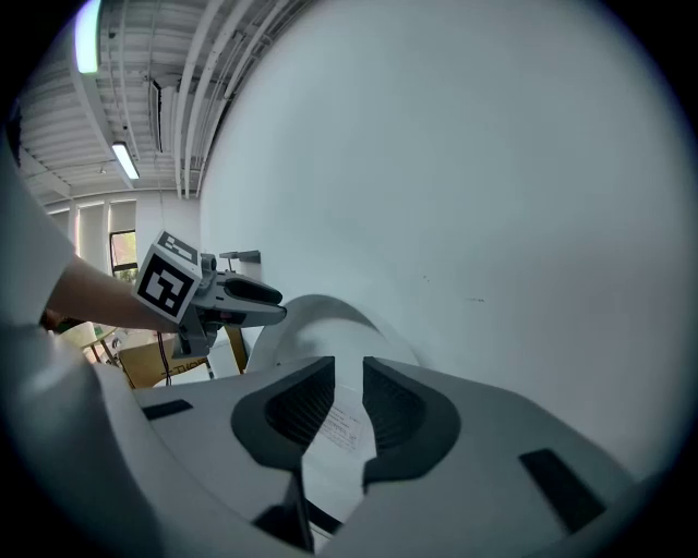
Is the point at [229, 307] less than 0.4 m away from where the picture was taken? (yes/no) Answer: yes
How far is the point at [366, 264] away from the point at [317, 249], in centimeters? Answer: Around 12.8 cm, point to point.
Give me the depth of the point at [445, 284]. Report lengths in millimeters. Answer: Its depth is about 199 mm.
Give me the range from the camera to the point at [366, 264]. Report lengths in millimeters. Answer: Maybe 274 mm.
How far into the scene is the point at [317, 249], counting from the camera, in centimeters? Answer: I'd estimate 34.8 cm.
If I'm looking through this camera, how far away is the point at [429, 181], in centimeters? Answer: 19.1 cm or so.
